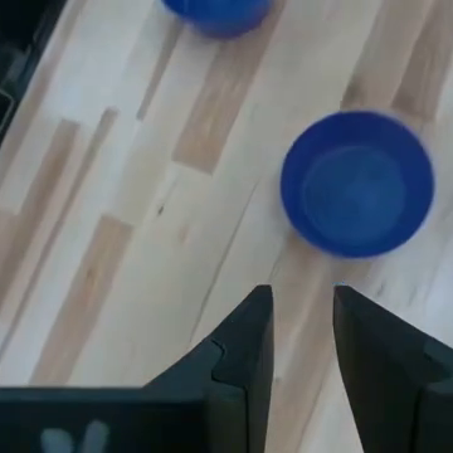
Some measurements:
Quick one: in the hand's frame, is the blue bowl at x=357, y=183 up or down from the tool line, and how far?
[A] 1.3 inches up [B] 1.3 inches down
[B] 1.3 inches down
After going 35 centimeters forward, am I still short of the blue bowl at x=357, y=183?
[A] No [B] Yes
[A] No
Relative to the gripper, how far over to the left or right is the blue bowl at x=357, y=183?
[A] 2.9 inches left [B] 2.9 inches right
[B] 2.9 inches right
